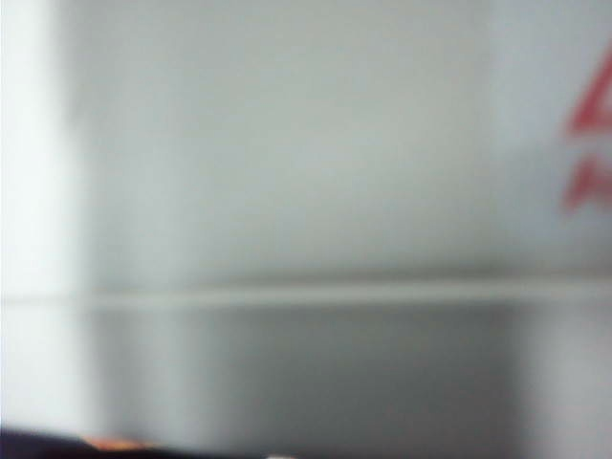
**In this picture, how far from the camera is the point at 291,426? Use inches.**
It's about 3.4 in away.

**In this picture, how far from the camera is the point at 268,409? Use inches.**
It's about 3.0 in away.

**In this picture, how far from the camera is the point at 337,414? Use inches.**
It's about 3.7 in away.

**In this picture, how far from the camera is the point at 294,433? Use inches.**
It's about 3.6 in away.

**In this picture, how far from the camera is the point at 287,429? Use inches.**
It's about 3.3 in away.

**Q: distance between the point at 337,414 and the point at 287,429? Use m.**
Around 0.015 m.

